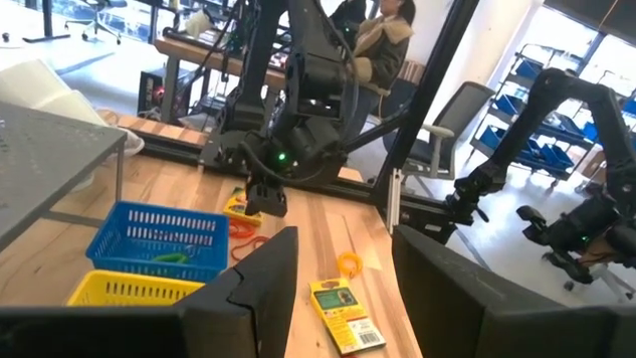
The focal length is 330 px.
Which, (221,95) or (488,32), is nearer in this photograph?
(221,95)

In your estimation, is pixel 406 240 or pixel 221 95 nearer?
pixel 406 240

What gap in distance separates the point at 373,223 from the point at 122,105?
2.806 meters

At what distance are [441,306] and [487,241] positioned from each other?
3.215 m

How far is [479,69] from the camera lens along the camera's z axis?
414.3 cm

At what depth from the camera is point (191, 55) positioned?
5.959ft

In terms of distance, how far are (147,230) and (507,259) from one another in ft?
9.650

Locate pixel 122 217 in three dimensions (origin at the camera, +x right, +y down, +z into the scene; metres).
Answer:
(-0.269, 0.053, 0.444)

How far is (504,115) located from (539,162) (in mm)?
825

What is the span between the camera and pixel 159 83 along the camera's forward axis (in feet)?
7.656

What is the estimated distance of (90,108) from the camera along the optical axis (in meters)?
0.485

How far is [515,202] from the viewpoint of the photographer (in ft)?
13.377

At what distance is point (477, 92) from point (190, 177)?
2440mm

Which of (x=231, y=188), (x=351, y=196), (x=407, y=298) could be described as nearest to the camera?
(x=407, y=298)

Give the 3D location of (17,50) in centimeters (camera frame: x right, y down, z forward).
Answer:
(-277.9, -118.5, 300.9)

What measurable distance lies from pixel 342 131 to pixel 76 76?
3.510 meters

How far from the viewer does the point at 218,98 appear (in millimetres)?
2820

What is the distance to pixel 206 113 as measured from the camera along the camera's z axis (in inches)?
102.89

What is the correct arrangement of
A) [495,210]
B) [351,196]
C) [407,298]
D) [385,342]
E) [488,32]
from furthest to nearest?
[488,32] > [495,210] > [351,196] > [385,342] > [407,298]

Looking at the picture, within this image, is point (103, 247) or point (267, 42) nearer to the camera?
point (103, 247)

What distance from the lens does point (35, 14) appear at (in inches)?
144.21

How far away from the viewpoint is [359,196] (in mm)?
793

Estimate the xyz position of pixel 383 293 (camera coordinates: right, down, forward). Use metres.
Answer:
(0.108, 0.188, 0.533)
